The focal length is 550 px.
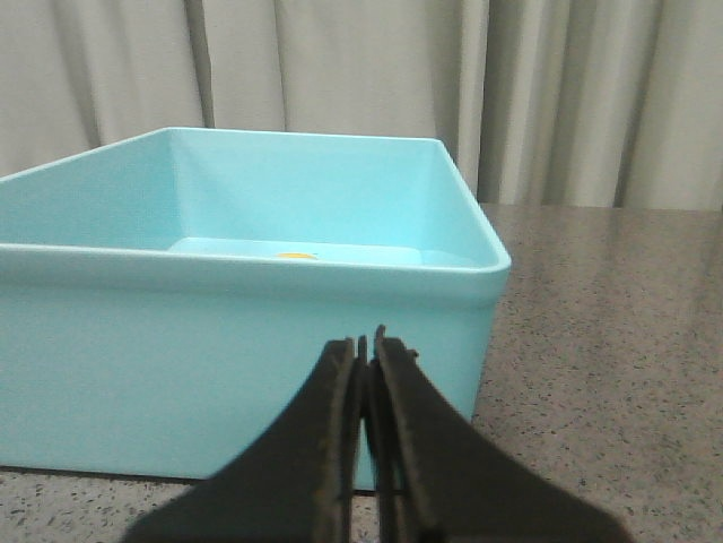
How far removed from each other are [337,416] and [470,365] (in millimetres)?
126

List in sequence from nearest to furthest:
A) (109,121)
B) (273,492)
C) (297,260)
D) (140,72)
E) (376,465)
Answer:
(273,492) < (376,465) < (297,260) < (140,72) < (109,121)

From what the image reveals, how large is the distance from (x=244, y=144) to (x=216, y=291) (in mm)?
317

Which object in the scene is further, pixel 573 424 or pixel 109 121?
pixel 109 121

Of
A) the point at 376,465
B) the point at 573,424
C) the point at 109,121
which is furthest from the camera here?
the point at 109,121

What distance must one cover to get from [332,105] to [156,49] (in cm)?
20.9

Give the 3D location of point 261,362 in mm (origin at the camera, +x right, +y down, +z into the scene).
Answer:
(-37, 42, 202)

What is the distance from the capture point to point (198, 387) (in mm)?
208

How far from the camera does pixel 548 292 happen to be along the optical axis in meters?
0.435

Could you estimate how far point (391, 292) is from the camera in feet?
0.613

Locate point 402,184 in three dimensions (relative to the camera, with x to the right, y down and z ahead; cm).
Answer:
(3.6, -5.4, 49.0)

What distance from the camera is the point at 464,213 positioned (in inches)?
11.18

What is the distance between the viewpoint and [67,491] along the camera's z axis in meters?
0.223

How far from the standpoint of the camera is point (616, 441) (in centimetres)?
26.3

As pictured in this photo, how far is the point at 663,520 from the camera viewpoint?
0.716 ft

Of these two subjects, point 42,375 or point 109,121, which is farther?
point 109,121

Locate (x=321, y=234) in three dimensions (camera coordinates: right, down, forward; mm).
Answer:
(-38, -11, 508)

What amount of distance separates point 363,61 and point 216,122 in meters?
0.188

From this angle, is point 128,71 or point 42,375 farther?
point 128,71

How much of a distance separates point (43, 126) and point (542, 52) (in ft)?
1.973

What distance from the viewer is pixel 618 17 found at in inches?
25.02

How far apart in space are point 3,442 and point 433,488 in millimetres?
230

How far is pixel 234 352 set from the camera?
0.659 ft
